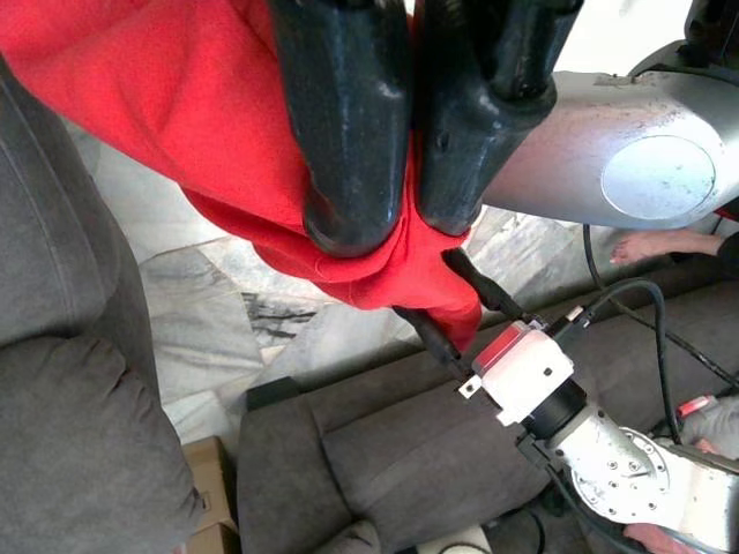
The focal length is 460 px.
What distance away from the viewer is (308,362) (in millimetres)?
1237

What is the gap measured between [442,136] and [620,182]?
9.84 inches

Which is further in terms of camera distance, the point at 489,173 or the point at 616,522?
the point at 616,522

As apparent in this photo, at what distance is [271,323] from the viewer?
109.5 cm

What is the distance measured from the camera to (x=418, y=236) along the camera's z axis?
0.084m

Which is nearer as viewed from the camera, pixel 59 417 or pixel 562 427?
pixel 562 427

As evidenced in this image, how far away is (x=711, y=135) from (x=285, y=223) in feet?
0.844

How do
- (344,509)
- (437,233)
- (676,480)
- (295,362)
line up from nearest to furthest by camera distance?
(437,233), (676,480), (344,509), (295,362)

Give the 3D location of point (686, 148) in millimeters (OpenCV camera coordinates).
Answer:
(170, -70, 248)

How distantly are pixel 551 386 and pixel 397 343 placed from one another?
3.596 ft

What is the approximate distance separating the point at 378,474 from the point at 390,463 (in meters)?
0.037

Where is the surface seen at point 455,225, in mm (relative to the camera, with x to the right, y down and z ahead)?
(14, -9, 80)

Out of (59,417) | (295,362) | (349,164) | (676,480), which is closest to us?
(349,164)

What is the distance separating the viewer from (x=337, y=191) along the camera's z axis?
0.219ft

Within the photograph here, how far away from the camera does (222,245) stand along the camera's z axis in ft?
3.006

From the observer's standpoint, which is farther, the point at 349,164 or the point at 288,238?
the point at 288,238

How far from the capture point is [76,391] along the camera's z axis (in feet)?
1.268

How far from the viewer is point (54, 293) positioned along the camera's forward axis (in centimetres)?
40.8

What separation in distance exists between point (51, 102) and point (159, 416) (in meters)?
0.400

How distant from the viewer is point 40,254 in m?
0.386

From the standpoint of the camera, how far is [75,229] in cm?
42.4

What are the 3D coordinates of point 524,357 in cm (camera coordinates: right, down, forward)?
(8.4, 4.5, 25.5)

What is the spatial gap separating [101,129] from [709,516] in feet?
1.085
